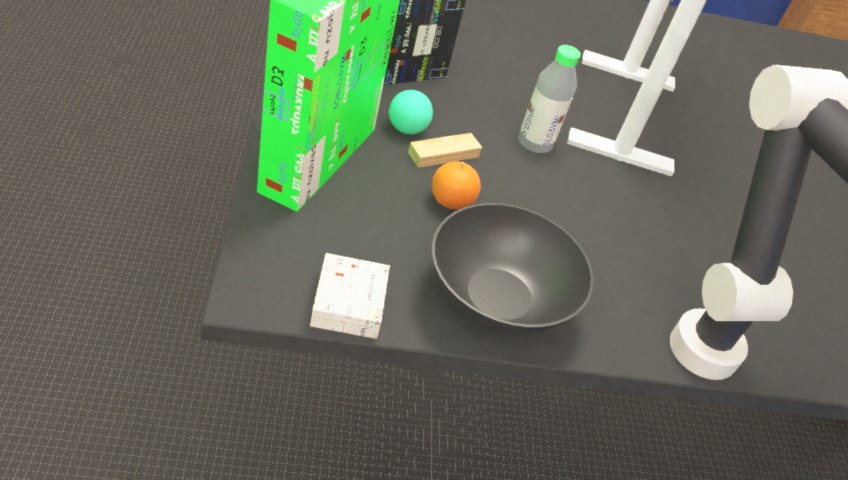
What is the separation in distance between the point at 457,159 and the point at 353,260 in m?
0.276

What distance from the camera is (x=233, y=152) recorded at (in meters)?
2.190

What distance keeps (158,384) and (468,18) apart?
3.161 feet

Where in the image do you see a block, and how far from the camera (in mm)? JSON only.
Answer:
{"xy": [444, 150], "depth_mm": 1082}

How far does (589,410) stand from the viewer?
1821 millimetres

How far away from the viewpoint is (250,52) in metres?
2.533

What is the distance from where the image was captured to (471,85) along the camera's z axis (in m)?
1.238

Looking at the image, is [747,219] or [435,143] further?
[435,143]

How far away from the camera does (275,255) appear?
914 mm

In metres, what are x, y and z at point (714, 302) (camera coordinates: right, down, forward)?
(0.314, 0.068, 0.864)

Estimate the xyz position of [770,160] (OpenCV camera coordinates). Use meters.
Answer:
(0.347, -0.080, 0.800)

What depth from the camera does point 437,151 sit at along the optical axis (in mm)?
1078

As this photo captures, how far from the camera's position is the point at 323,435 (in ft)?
5.391

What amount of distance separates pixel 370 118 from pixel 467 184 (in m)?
0.177

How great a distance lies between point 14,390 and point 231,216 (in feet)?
3.017

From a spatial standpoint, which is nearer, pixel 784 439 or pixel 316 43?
pixel 316 43

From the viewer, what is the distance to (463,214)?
943 mm

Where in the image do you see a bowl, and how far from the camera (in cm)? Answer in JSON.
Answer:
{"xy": [511, 268], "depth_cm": 96.8}

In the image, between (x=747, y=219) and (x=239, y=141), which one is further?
(x=239, y=141)
